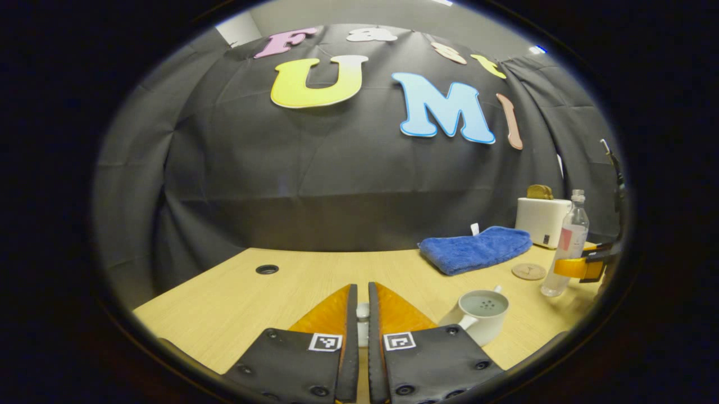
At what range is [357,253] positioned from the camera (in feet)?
1.665

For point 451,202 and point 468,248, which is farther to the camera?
point 451,202

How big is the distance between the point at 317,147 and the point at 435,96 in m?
0.463

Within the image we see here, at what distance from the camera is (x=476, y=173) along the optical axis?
0.500 metres

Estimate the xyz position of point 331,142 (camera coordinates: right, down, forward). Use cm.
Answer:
(-8.2, -20.9, 48.2)

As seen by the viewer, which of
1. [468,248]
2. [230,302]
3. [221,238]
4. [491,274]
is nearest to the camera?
[230,302]

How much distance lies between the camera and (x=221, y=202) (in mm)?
455

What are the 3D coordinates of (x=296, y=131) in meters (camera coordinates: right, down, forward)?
(-0.187, -0.254, 0.463)

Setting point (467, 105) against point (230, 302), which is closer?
point (230, 302)

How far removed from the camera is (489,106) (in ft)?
1.563

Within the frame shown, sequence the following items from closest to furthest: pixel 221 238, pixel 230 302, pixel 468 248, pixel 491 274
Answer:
pixel 230 302, pixel 491 274, pixel 468 248, pixel 221 238

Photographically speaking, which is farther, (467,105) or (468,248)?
(467,105)

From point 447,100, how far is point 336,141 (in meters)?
0.439

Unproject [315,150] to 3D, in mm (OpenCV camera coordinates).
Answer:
(-125, -184, 478)

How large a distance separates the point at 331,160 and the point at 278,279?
0.371 m

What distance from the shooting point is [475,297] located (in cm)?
15.0

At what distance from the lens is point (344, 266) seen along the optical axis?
407 millimetres

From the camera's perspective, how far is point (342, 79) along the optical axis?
0.449 m

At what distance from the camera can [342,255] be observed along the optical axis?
49.2cm

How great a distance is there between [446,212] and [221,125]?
829mm

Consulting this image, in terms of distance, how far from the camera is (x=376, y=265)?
41.5 centimetres

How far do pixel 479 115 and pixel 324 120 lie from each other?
566 millimetres

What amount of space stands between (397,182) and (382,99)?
0.319 m
